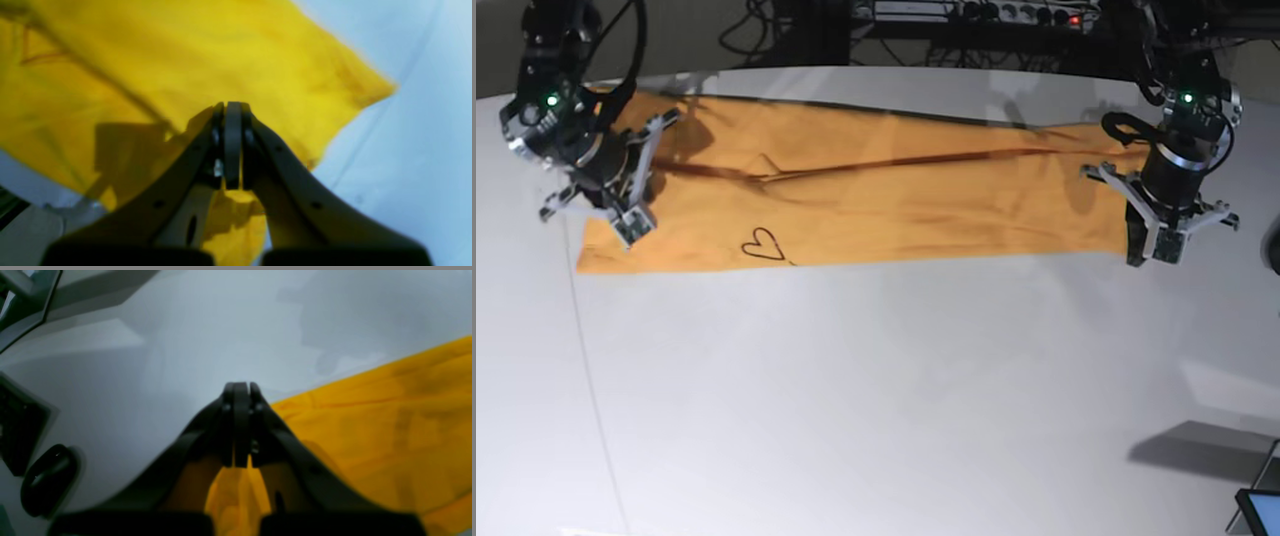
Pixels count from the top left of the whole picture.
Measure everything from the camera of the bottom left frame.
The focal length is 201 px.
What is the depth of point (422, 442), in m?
0.162
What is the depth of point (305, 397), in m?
0.204
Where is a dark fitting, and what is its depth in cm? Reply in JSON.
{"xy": [48, 480], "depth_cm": 28.0}
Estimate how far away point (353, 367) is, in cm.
19.4
